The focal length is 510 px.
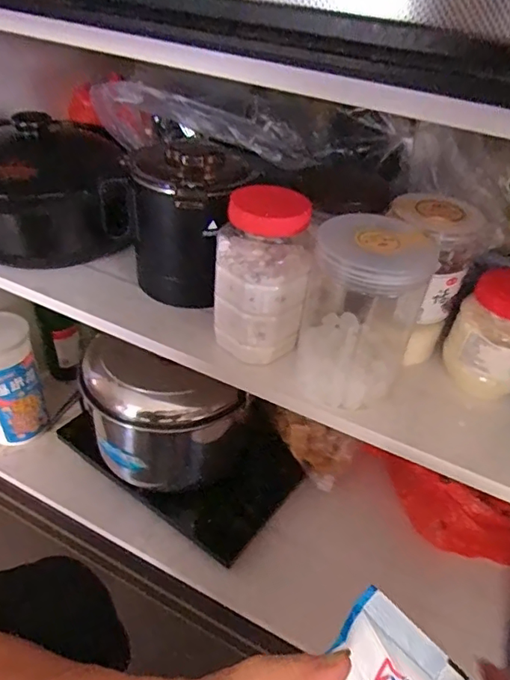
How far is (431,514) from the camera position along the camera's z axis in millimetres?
729

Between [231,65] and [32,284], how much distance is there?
344 millimetres

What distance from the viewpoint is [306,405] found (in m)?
0.481

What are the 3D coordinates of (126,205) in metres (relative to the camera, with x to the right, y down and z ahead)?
(-0.135, -0.140, 0.543)

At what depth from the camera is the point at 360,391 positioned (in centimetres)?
45.8

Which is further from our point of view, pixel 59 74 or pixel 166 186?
pixel 59 74

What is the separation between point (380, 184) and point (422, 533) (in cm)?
48.1

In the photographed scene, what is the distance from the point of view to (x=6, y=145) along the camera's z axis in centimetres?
60.2

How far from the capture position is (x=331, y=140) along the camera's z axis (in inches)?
23.69

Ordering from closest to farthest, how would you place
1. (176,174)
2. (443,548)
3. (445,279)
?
(445,279), (176,174), (443,548)

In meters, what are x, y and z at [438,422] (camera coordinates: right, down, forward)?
(0.192, 0.087, 0.535)

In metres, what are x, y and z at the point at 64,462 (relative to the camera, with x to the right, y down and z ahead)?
(-0.308, 0.199, 0.814)

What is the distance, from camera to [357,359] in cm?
45.9

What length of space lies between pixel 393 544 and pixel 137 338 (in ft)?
1.690

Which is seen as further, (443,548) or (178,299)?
(443,548)

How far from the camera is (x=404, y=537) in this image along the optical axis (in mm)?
766

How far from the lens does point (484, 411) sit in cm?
51.7

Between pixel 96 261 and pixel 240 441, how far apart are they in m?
0.334

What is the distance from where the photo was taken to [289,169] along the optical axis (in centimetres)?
60.4

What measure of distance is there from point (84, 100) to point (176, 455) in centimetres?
54.7

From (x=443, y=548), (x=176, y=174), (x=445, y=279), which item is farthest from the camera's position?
(x=443, y=548)

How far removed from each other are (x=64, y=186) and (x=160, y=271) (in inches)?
5.24

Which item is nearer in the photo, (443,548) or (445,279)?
(445,279)
